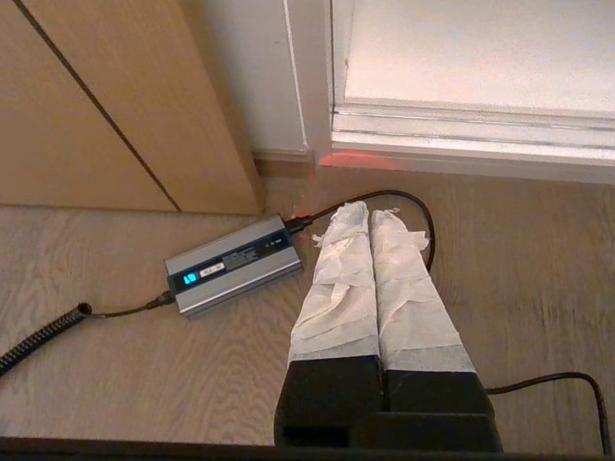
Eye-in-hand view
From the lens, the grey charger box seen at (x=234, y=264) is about 29.4 inches away.
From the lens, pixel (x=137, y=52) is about 18.8 inches away.
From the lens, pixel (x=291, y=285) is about 30.6 inches away.
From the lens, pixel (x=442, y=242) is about 30.8 inches away.
